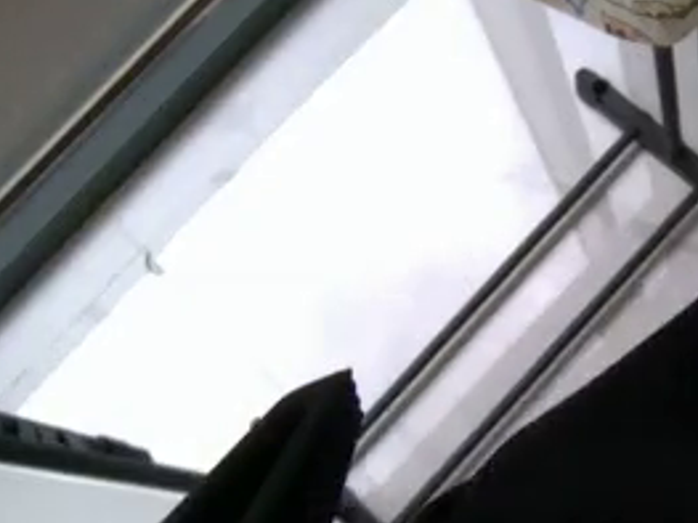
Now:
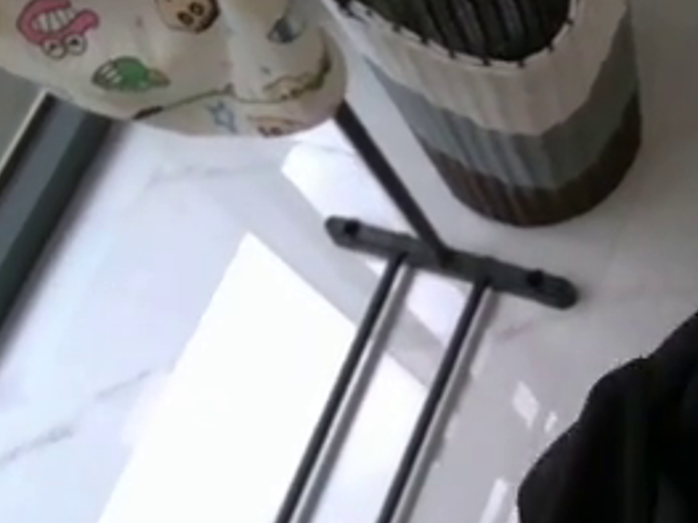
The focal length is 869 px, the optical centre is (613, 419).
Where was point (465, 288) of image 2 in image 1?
[684, 190]
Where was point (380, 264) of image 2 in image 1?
[613, 133]
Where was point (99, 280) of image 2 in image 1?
[350, 43]
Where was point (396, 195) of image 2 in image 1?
[663, 79]
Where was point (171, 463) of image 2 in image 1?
[362, 243]
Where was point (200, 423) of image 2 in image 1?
[399, 217]
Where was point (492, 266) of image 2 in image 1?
out of view
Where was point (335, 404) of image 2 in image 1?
[525, 251]
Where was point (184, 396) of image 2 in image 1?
[393, 187]
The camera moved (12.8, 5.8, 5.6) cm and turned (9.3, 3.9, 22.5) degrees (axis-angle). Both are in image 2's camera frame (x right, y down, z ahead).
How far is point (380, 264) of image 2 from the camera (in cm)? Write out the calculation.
Match in image 1: (613, 133)
Lens distortion: small
Without the rotation = (613, 133) rotated by (-9.3, -3.9, -22.5) degrees = (477, 310)
Parallax in x = 477 − 380 = 97 px
Pixels from centre = 477 − 613 = -136 px
Depth = (focal length × move right − pixels from centre × move ahead) / parallax = (869 × 12.8 − (-136) × 5.6) / 97 = (11123.2 − (-761.6)) / 97 = 11884.8 / 97 = 122.5 cm
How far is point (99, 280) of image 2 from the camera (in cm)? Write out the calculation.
Match in image 1: (350, 43)
Lens distortion: small
Without the rotation = (350, 43) rotated by (-9.3, -3.9, -22.5) degrees = (203, 325)
Parallax in x = 203 − 99 = 104 px
Pixels from centre = 203 − 613 = -410 px
Depth = (focal length × move right − pixels from centre × move ahead) / parallax = (869 × 12.8 − (-410) × 5.6) / 104 = (11123.2 − (-2296)) / 104 = 13419.2 / 104 = 129.0 cm
